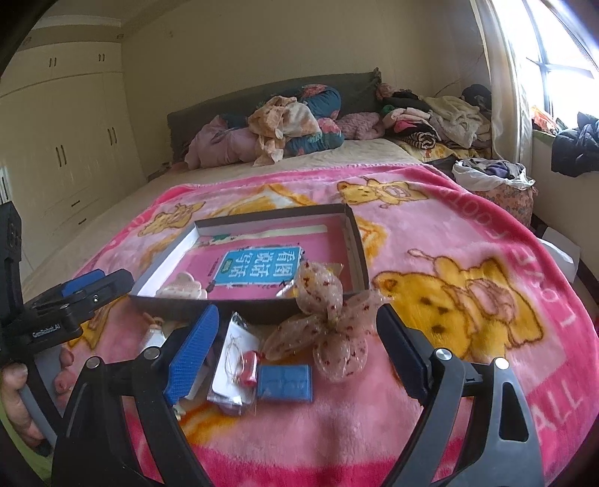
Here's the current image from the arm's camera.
**Question:** Compute the depth of the blue rectangular case at <283, 382> in camera coordinates. Answer in a sentence.
**Answer:** Seen from the camera, the blue rectangular case at <283, 382> lies at a depth of 6.3 inches.

**Question:** Compute the depth of the pink fleece blanket at <430, 232> in camera coordinates. Answer in a sentence.
**Answer:** Seen from the camera, the pink fleece blanket at <430, 232> lies at a depth of 13.1 inches.

**Question:** Compute the depth of the sheer beige ribbon bow at <328, 329> in camera coordinates. Answer in a sentence.
**Answer:** Seen from the camera, the sheer beige ribbon bow at <328, 329> lies at a depth of 7.4 inches.

**Question:** Compute the depth of point <433, 130> in camera coordinates. Answer in a sentence.
**Answer:** Seen from the camera, point <433, 130> lies at a depth of 48.6 inches.

**Question:** Compute the depth of point <359, 118> in camera coordinates. Answer in a sentence.
**Answer:** Seen from the camera, point <359, 118> lies at a depth of 58.5 inches.

**Question:** Compute the depth of point <229, 141> in camera coordinates. Answer in a sentence.
**Answer:** Seen from the camera, point <229, 141> lies at a depth of 49.1 inches.

